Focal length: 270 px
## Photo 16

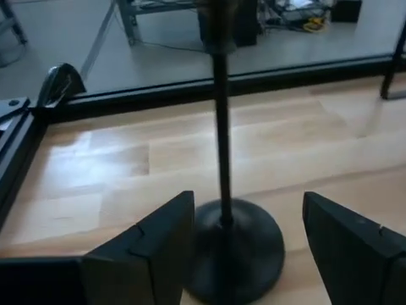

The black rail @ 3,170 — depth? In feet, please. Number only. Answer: 0.8
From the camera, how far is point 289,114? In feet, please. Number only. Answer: 0.9
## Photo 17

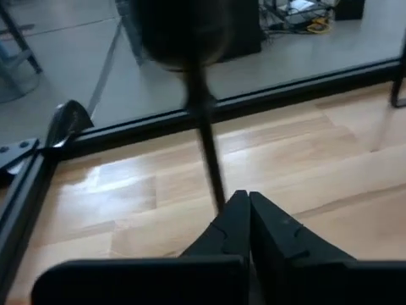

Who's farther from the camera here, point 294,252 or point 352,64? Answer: point 352,64
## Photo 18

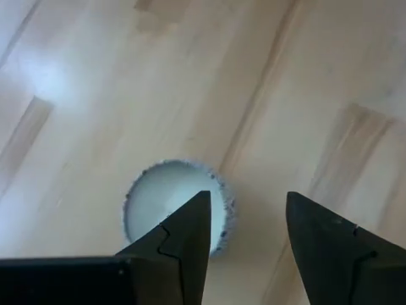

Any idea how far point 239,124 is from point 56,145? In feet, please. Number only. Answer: 0.5
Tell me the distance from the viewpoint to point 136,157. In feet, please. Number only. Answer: 0.6
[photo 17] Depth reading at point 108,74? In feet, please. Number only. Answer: 9.8
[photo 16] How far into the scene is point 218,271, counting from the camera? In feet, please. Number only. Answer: 0.5
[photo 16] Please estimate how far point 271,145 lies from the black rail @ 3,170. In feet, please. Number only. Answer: 0.7
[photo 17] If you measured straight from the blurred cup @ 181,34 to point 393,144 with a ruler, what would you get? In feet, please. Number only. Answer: 0.8
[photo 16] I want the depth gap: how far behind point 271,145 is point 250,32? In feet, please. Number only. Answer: 7.0
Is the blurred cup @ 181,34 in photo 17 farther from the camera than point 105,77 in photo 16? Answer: No
